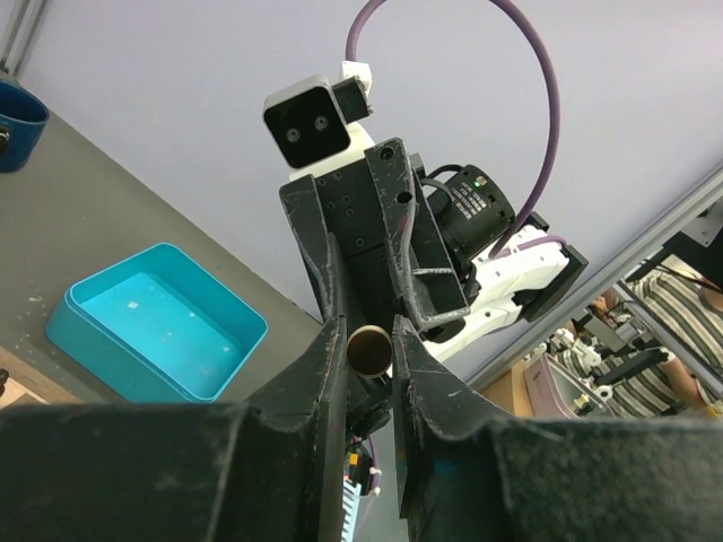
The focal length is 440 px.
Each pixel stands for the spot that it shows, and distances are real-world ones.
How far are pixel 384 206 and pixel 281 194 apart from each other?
0.061 metres

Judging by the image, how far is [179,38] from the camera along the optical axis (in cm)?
71.2

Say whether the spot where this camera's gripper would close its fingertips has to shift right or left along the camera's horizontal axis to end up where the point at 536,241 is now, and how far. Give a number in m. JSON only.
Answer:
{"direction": "right", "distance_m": 0.192}

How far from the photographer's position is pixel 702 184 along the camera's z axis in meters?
0.680

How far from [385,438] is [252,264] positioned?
397 millimetres

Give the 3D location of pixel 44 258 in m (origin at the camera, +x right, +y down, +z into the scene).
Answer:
(-0.377, -0.016, 0.509)

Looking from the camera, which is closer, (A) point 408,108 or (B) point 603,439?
(B) point 603,439

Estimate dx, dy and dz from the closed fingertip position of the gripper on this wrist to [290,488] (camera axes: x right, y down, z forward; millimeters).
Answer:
(-10, 7, -95)

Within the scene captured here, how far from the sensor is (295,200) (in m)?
0.239

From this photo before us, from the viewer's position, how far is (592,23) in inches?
24.69

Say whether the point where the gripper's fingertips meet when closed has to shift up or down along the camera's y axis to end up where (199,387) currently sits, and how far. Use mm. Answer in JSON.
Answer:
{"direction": "down", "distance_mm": 119}

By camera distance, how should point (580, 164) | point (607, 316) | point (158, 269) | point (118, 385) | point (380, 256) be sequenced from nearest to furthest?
point (380, 256) → point (118, 385) → point (158, 269) → point (580, 164) → point (607, 316)

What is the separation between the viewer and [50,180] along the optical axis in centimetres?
60.8

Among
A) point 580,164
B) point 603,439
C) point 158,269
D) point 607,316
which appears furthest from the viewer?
point 607,316

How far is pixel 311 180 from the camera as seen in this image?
0.241 m

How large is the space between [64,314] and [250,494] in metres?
0.482

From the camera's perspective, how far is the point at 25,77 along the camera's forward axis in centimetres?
76.9

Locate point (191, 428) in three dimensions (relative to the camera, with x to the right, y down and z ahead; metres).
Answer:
(-0.013, 0.012, 0.034)

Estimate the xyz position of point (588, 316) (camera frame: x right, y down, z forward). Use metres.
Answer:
(0.461, 0.094, 0.917)

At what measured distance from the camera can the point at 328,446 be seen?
6.9 centimetres

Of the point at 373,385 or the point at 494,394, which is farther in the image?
the point at 494,394

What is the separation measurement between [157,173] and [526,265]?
0.663m

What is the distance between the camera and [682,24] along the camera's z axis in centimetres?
61.5

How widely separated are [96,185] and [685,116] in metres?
0.896

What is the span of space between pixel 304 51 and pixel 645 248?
25.34 inches

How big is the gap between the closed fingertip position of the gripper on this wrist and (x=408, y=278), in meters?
0.038

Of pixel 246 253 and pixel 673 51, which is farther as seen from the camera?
pixel 246 253
